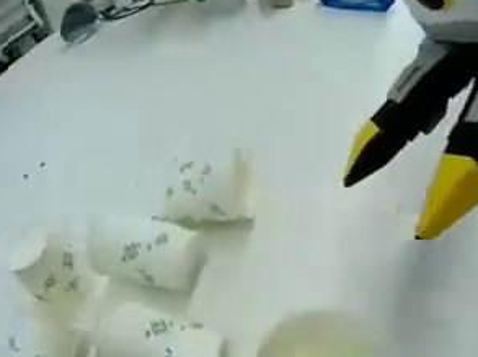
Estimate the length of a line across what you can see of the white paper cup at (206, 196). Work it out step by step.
Physical size ≈ 5.3 cm
Edge pixels: (204, 162), (208, 221)
Apparent size = √((208 - 204)² + (221 - 162)²) = 59 px
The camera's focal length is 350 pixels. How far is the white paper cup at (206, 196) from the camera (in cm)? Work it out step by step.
Depth = focal length · physical size / apparent size = 350 · 5.3 / 59 = 31.4 cm
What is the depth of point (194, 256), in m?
0.291
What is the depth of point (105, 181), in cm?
38.9
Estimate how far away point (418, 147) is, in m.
0.391
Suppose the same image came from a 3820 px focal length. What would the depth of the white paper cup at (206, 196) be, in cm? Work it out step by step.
Depth = focal length · physical size / apparent size = 3820 · 5.3 / 59 = 343.2 cm
